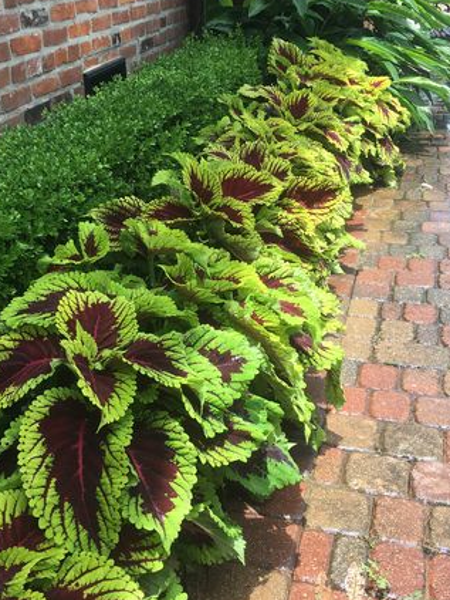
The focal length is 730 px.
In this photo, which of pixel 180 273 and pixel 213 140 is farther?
pixel 213 140

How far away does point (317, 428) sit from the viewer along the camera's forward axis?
2291 mm

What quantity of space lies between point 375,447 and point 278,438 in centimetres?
48

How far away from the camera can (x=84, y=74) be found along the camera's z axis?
3503 millimetres

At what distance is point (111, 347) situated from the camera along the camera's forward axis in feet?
5.31

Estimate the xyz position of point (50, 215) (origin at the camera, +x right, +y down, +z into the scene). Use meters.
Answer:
(-0.50, -0.24, 2.05)

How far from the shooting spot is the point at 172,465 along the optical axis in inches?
61.5

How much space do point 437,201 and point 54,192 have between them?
3.02 meters

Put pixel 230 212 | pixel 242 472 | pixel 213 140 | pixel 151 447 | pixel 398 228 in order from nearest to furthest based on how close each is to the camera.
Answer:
1. pixel 151 447
2. pixel 242 472
3. pixel 230 212
4. pixel 213 140
5. pixel 398 228

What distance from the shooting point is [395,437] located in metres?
2.41

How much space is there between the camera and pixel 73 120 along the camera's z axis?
2821 millimetres

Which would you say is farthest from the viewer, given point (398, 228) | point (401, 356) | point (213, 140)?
point (398, 228)

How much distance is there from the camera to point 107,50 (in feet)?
12.2

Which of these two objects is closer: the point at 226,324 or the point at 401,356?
the point at 226,324

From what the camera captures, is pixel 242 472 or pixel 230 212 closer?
pixel 242 472

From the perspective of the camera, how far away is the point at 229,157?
2911mm

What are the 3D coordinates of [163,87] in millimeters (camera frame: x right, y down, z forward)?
(-277, -964, 3271)

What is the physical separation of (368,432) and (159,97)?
1.64 m

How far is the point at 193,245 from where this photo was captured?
209 centimetres

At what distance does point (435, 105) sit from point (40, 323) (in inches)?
244

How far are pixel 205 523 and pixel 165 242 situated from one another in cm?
76

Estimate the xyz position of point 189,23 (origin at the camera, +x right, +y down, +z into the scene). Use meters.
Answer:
(-0.24, -1.91, 4.99)

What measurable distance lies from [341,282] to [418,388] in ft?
3.07
